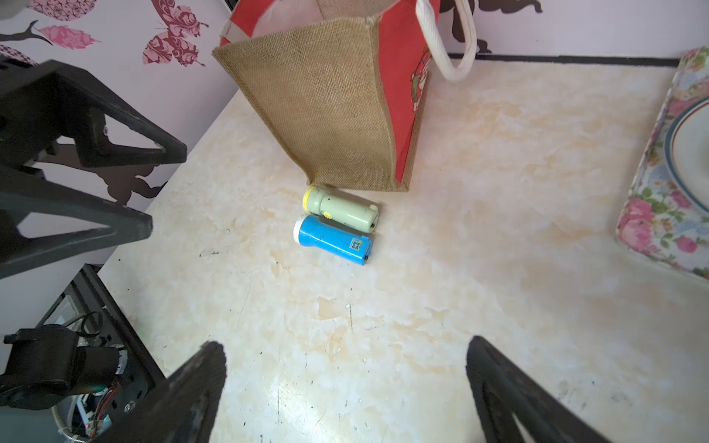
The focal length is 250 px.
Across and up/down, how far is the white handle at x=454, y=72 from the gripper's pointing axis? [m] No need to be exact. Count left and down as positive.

[-0.12, -0.09]

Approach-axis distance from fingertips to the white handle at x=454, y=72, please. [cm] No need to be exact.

24

